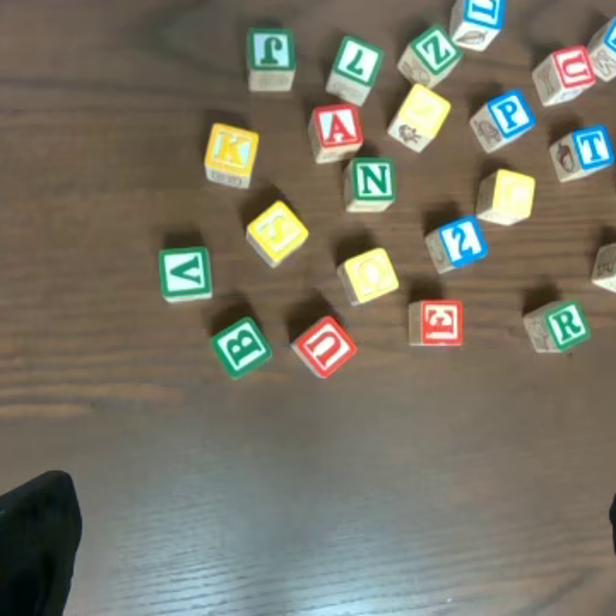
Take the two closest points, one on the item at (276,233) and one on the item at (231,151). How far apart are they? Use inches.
0.9 in
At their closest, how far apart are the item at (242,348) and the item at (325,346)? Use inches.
0.7 in
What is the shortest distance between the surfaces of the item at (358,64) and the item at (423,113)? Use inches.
0.9 in
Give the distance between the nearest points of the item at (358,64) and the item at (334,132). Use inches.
0.6 in
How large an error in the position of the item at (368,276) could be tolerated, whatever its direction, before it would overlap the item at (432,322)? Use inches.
0.7 in
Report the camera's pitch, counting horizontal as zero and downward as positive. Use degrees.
81 degrees
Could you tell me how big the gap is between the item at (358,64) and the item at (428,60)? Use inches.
0.8 in
